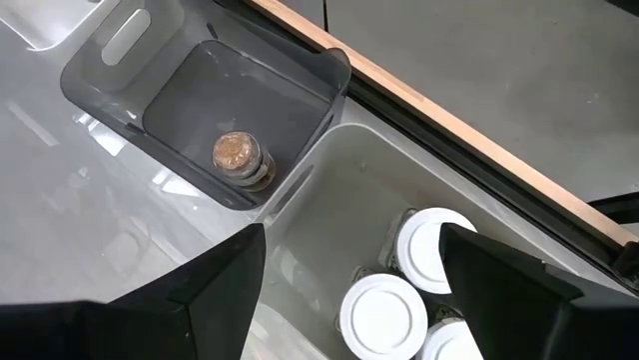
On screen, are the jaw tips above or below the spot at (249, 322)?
above
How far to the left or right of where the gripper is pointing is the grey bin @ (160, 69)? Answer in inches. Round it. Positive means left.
7
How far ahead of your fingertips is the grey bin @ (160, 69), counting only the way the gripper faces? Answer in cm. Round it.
26
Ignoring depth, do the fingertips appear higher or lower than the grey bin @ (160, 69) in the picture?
lower
